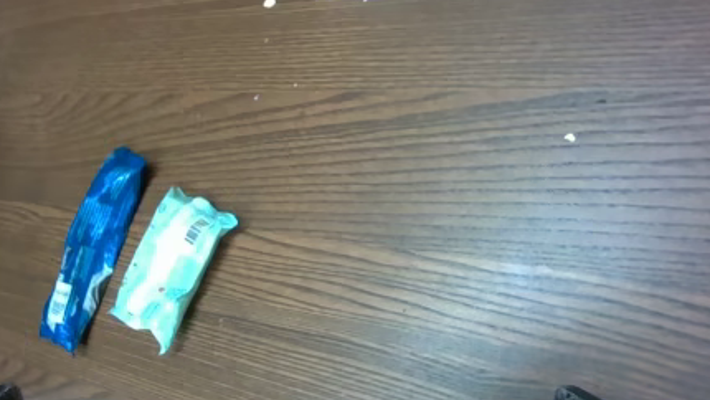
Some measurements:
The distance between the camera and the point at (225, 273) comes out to 44cm.
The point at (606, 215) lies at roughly 36cm from the camera.
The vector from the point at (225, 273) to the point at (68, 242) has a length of 16cm.
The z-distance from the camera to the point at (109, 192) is 46cm.
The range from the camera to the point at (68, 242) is 46cm.
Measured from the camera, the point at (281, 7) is 48cm away.
